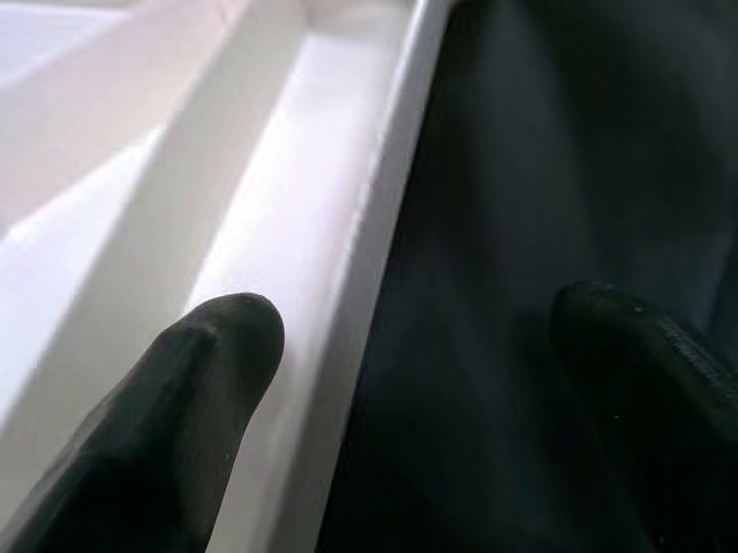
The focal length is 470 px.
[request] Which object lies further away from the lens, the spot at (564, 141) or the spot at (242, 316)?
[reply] The spot at (564, 141)
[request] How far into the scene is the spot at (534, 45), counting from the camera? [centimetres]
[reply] ~17.3 cm
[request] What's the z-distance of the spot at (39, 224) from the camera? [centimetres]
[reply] ~15.6 cm
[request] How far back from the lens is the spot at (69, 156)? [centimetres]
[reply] ~16.4 cm
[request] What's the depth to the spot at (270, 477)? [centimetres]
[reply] ~8.7 cm
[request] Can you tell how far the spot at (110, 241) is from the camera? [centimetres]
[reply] ~12.4 cm
